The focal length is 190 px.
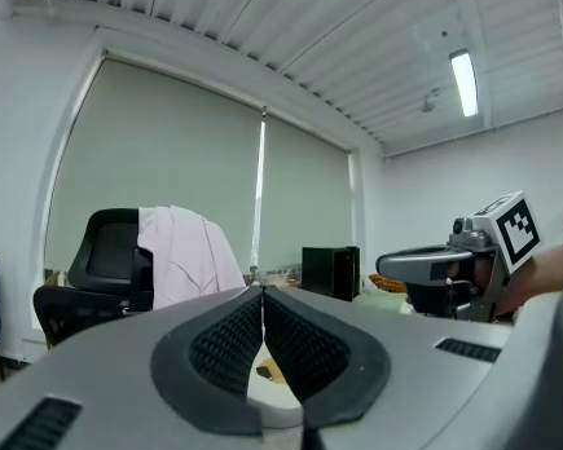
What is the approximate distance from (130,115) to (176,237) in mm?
1586

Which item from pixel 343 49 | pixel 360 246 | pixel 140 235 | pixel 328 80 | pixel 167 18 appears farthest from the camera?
pixel 360 246

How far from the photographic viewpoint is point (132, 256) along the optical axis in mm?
350

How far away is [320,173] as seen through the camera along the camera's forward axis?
2.61 metres

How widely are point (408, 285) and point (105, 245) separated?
0.56 meters

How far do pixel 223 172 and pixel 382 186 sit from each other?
3014 millimetres

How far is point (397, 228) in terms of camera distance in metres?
3.42

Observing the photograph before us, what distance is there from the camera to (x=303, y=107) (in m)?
2.13

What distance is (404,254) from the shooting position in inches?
8.71

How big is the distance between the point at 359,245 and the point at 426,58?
263.0 centimetres

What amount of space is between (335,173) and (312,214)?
0.84 meters

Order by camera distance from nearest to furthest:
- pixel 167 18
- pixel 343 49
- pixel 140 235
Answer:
pixel 140 235
pixel 167 18
pixel 343 49

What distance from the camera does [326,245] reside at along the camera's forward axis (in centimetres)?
266.7

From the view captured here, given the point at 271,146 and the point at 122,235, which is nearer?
the point at 122,235

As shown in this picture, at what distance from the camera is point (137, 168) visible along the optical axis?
49.41 inches

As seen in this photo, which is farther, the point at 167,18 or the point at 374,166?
the point at 374,166

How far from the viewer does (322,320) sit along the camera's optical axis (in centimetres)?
7.6

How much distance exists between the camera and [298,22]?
1.15 metres

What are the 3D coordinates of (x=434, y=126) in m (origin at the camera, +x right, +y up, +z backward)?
(2.686, 1.574, -2.649)

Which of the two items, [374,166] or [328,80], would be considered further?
[374,166]

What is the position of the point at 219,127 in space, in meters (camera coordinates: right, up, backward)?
(-0.608, 0.954, -1.693)

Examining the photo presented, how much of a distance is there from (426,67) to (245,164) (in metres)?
2.36

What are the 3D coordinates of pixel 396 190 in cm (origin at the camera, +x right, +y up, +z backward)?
(220.6, 58.9, -344.0)
